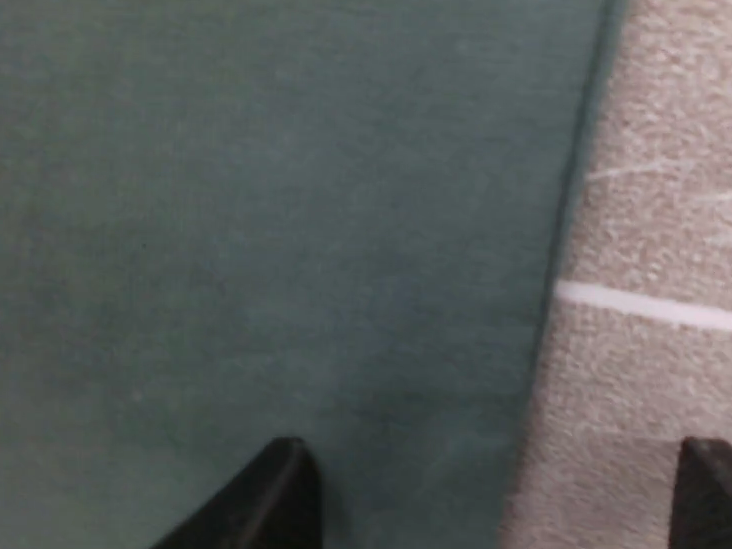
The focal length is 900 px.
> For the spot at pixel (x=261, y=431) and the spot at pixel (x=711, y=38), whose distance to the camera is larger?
spot at pixel (x=261, y=431)
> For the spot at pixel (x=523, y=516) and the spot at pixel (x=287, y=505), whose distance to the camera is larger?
spot at pixel (x=523, y=516)
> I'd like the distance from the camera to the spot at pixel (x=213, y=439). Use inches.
4.8
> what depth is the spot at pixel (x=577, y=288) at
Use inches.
4.4
